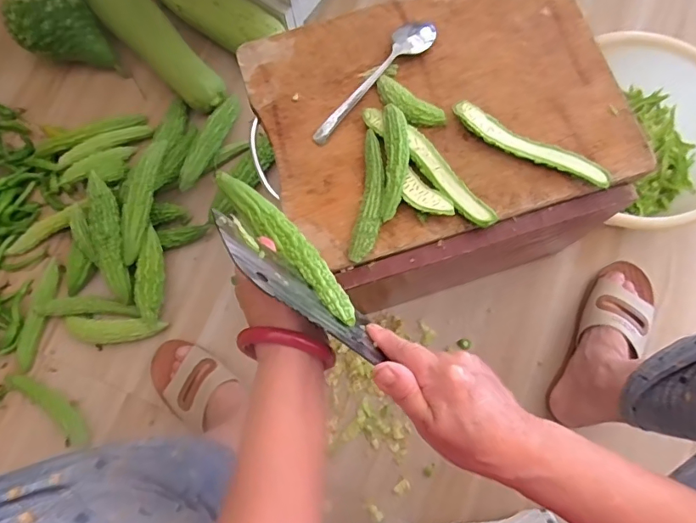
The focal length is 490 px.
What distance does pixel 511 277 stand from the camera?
74.2 cm

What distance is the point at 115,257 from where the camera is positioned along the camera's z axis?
70.9 cm

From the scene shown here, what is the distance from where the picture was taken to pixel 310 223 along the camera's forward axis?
1.717 feet

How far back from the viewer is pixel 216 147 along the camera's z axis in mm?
771

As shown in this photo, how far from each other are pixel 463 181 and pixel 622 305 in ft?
1.07

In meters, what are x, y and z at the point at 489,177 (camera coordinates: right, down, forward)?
(0.152, -0.090, 0.528)

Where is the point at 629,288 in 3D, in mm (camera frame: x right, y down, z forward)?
(400, 38, 695)

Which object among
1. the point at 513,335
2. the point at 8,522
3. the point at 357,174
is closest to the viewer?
the point at 8,522

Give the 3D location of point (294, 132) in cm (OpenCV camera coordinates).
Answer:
(-6.1, -14.4, 55.0)

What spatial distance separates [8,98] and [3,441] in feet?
1.86

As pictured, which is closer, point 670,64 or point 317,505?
point 317,505

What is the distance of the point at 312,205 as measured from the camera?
0.52m

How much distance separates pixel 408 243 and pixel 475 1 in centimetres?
30.5

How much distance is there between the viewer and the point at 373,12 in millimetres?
576

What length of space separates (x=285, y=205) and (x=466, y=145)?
0.685ft

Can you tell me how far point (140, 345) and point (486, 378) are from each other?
0.58m

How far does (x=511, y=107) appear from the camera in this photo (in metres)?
0.55

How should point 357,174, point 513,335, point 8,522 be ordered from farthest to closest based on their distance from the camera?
point 513,335 → point 357,174 → point 8,522

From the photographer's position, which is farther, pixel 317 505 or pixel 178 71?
pixel 178 71

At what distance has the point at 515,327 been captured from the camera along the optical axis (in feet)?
2.38

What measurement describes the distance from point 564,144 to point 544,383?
0.35 m

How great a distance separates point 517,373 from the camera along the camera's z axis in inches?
28.07

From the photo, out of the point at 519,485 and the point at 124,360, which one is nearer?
the point at 519,485
